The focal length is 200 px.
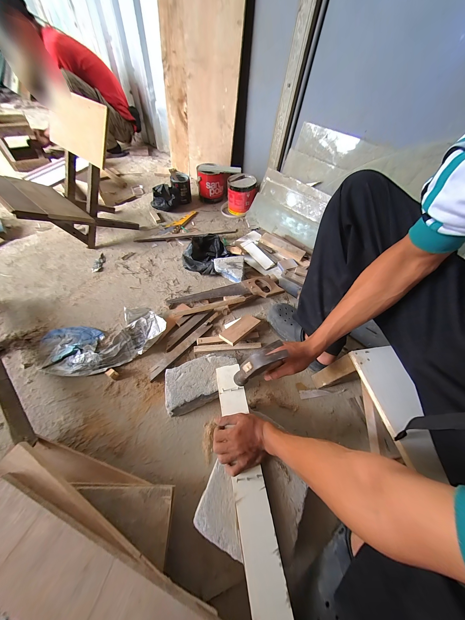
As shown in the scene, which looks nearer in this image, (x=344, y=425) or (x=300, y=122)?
(x=344, y=425)

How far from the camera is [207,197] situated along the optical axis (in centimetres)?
120.1

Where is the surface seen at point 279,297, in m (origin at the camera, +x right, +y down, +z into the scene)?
(0.192, -0.052, 0.800)

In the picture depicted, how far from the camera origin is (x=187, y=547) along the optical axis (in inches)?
15.95

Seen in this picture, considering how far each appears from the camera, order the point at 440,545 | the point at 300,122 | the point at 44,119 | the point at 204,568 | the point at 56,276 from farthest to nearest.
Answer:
the point at 44,119, the point at 300,122, the point at 56,276, the point at 204,568, the point at 440,545

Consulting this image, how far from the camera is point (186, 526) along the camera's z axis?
0.42 m

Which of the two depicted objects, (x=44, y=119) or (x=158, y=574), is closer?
(x=158, y=574)

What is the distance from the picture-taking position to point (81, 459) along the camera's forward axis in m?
0.45

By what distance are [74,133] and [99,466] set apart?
102.7 cm

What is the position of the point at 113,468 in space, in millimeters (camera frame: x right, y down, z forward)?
(-278, 370, 458)

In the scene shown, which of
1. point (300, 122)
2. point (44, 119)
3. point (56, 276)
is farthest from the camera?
point (44, 119)

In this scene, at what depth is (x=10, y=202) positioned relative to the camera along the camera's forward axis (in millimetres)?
594

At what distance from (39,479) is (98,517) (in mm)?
136

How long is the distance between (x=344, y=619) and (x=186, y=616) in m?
0.24

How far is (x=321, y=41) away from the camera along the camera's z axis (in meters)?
0.74

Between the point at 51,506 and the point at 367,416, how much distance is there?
680 millimetres

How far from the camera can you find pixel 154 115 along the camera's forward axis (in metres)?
1.41

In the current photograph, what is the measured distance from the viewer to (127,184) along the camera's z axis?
126.4cm

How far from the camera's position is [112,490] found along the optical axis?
409mm

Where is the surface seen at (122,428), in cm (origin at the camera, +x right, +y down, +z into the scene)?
(-29.3, 31.5, 51.9)

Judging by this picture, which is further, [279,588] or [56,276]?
[56,276]

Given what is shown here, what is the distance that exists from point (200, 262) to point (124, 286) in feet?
1.04

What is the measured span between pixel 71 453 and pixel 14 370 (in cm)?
33.1
